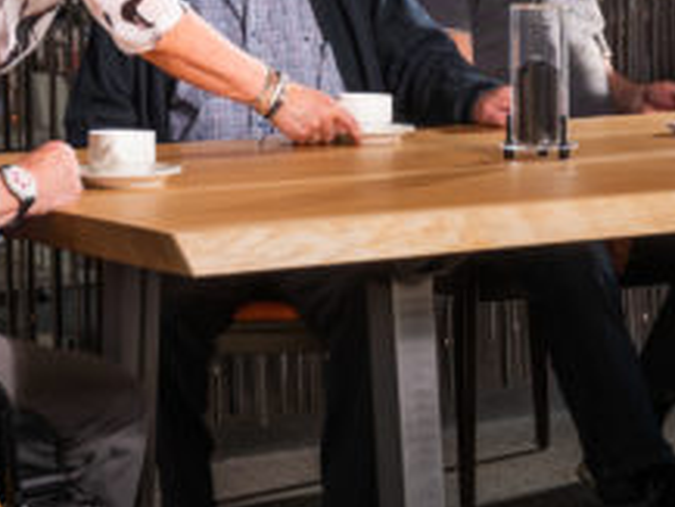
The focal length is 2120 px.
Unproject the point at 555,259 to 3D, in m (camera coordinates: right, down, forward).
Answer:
(0.35, 0.01, 3.37)

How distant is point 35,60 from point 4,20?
53.1 inches

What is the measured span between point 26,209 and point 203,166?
0.51 meters

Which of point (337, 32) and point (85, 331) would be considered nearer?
point (337, 32)

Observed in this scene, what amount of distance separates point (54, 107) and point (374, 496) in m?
1.37

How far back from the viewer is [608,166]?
2774 mm

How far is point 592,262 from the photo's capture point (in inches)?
134

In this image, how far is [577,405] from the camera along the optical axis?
3.33 meters

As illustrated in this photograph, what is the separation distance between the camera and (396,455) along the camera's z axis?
246cm

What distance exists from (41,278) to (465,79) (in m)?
1.24

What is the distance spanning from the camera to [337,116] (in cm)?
301

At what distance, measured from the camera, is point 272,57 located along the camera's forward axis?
354 cm

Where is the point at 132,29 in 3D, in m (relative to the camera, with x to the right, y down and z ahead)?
(-0.27, -0.29, 2.77)

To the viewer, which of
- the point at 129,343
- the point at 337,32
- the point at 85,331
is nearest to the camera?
the point at 129,343

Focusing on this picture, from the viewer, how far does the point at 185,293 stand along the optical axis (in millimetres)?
3313

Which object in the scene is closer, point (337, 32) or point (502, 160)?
point (502, 160)

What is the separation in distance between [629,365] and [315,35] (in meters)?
0.77

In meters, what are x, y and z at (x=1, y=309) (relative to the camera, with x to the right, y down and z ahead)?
(-0.68, 0.11, 4.31)

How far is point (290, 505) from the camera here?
3987 mm

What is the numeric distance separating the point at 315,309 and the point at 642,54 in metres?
1.85

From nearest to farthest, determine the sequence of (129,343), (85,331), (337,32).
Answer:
(129,343) < (337,32) < (85,331)

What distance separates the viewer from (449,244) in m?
2.33

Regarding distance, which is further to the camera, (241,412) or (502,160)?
(241,412)
